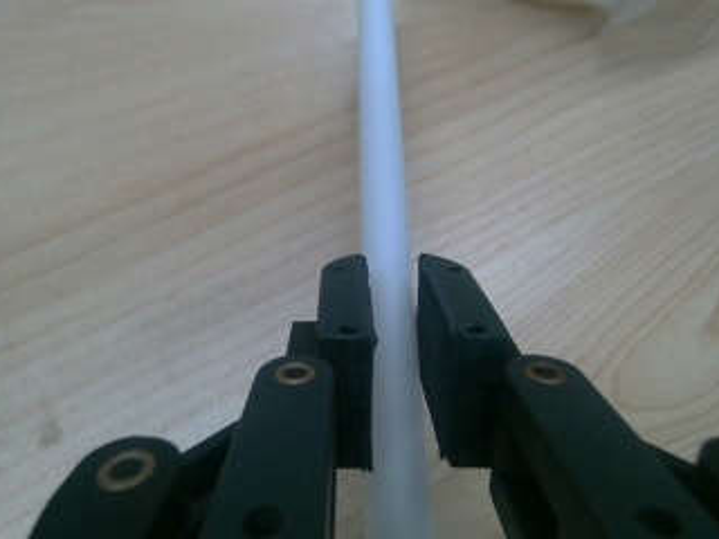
Q: which is nearer, the spot at pixel (266, 380) or the spot at pixel (684, 153)
A: the spot at pixel (266, 380)
Q: In this picture, how far from the camera is the spot at pixel (295, 311)? Roughly is fine.
A: approximately 0.15 meters
Q: quick q: the spot at pixel (425, 97) farther from cam than the spot at pixel (156, 183)? Write 1 for yes and 0 for no.
A: 1
Q: I'd like the distance from the camera to the spot at pixel (16, 443). Roughly is fine.
A: approximately 0.13 meters
Q: The spot at pixel (16, 443) from the spot at pixel (266, 380), distance? Roughly is fine.
A: approximately 0.11 meters
Q: Estimate the camera's range to the spot at pixel (493, 232). Roughly is fine.
A: approximately 0.17 meters
Q: How far is the spot at pixel (156, 183) from the spot at pixel (684, 153)? Roughly is fine.
A: approximately 0.20 meters
Q: Not the pixel distance, the real one: how far is the spot at pixel (425, 97) from the spot at pixel (493, 232)? Roughly is fine.
A: approximately 0.06 meters
